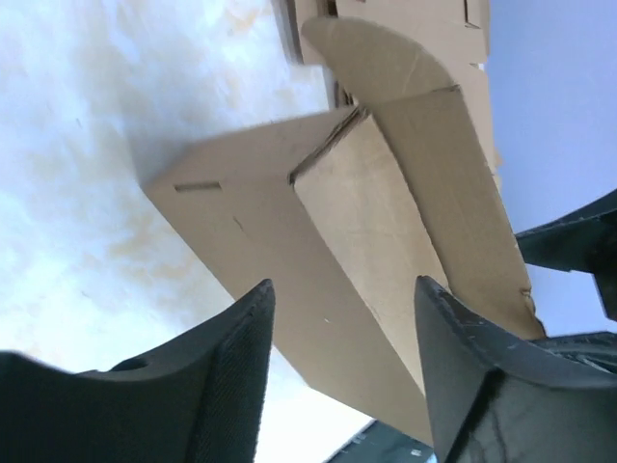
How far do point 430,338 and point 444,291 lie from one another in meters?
0.014

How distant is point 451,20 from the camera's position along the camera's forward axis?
0.606m

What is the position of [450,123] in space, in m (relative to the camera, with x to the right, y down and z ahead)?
(0.063, -0.048, 0.180)

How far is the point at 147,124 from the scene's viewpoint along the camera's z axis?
0.326 m

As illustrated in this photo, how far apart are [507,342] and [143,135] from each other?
12.06 inches

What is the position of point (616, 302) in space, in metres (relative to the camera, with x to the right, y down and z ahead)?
(0.200, 0.046, 0.251)

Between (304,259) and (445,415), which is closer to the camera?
(445,415)

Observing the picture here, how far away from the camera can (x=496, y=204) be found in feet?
0.638

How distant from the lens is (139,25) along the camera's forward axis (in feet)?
1.056

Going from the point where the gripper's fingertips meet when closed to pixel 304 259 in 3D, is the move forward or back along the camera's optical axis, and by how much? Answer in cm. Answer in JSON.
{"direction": "forward", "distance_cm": 7.7}

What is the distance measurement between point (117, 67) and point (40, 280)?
15.6cm

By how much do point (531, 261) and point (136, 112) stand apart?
0.307 meters

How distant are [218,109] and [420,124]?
22.4 centimetres

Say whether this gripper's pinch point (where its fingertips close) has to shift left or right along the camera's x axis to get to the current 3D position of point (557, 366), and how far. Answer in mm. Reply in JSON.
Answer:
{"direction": "right", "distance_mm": 29}

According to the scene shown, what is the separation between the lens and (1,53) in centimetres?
26.7

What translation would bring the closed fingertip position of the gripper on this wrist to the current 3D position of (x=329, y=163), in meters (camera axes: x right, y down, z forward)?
(-0.004, -0.050, 0.042)

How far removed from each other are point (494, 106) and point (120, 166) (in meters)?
0.725

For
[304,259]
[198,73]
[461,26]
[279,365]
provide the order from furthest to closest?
1. [461,26]
2. [279,365]
3. [198,73]
4. [304,259]

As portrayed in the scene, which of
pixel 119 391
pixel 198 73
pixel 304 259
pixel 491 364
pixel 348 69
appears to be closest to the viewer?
pixel 119 391

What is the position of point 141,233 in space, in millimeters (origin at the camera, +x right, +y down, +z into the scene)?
(-123, 2, 321)

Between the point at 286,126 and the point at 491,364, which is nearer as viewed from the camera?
the point at 491,364

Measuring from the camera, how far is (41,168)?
0.920ft

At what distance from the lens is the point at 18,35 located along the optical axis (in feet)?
0.897

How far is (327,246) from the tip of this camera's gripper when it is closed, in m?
0.051

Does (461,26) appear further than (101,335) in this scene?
Yes

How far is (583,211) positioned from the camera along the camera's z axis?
25.0cm

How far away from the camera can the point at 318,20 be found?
168 millimetres
